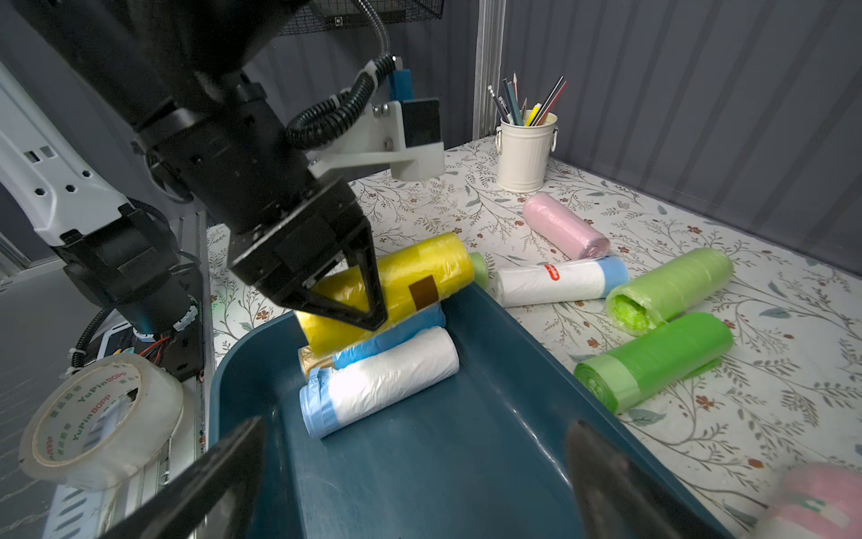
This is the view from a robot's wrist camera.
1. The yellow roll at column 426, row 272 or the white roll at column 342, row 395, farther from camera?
the white roll
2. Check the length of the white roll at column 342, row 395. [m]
about 0.144 metres
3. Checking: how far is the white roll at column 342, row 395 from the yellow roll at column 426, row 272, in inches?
about 5.0 inches
